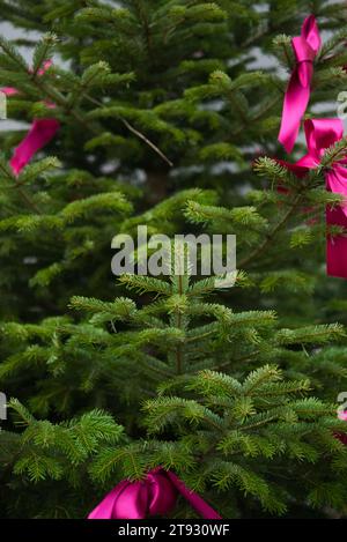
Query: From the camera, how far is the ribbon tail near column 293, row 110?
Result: 2.08 m
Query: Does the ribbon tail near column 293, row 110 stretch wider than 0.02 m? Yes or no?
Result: Yes
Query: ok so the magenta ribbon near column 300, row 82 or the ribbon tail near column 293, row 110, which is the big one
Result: The magenta ribbon
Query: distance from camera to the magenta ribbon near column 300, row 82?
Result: 2.07 m
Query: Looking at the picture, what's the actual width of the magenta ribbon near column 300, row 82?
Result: 0.04 m
